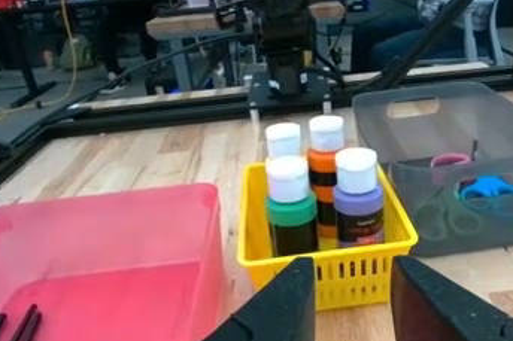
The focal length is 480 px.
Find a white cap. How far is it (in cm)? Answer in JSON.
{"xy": [357, 160], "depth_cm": 31.1}
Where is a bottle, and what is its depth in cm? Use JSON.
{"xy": [360, 197], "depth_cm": 31.4}
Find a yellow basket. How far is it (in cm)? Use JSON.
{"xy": [352, 270], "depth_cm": 31.2}
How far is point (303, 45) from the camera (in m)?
0.685
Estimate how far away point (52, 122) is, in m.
0.732
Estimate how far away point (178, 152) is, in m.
0.628
